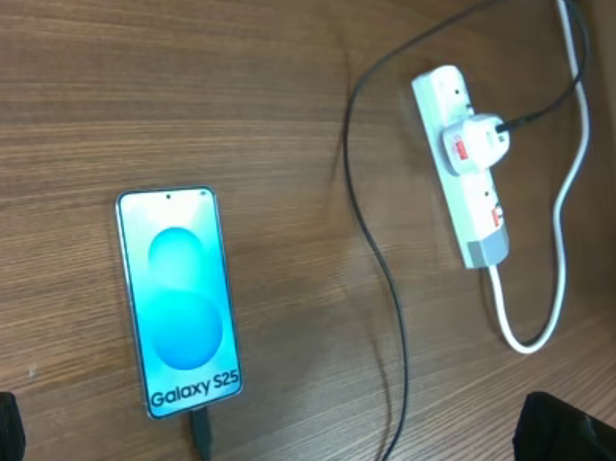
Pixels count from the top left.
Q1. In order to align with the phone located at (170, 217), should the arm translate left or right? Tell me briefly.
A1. Left, judging by the image.

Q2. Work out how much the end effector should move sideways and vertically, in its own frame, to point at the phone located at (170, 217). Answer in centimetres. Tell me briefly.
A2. Move the gripper 6.8 cm left and 6.2 cm down.

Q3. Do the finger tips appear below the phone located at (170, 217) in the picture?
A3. Yes.

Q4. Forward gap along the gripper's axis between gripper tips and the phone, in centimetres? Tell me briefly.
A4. 23.6 cm.

